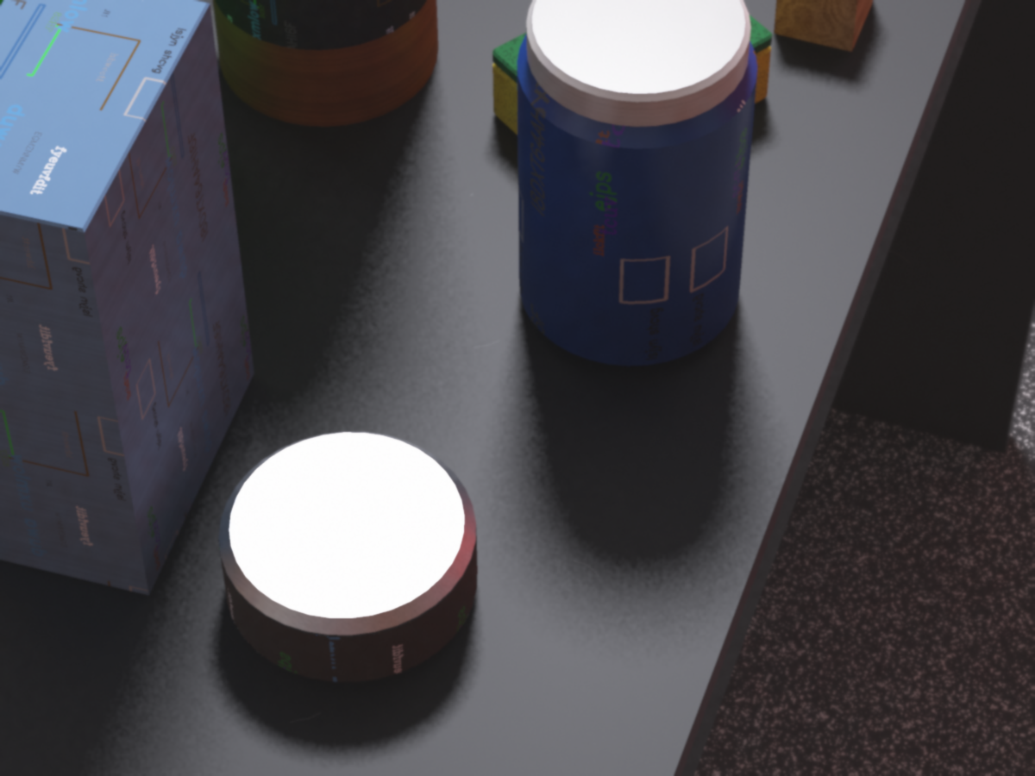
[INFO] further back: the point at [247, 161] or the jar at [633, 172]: point at [247, 161]
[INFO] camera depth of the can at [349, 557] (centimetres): 90.9
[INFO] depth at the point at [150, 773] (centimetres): 89.6
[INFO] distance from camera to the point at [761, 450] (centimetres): 98.2
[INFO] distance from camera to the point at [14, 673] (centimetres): 92.2
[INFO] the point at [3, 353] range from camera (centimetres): 86.4
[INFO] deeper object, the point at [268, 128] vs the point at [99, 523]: point at [268, 128]
